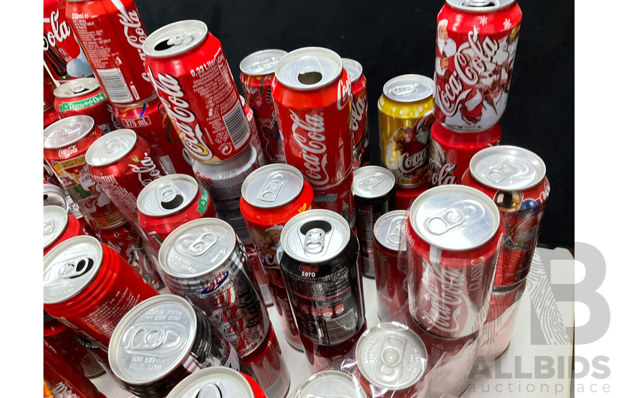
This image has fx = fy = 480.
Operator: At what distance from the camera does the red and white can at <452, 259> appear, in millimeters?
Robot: approx. 289 millimeters
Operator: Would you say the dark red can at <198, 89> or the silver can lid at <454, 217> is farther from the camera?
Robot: the dark red can
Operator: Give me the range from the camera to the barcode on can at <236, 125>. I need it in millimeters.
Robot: approx. 418 millimeters
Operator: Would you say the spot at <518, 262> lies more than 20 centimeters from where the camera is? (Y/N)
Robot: Y
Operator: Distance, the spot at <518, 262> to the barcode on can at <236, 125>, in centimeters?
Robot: approx. 25.7 centimeters
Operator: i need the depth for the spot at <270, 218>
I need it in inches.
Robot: approx. 14.5 inches
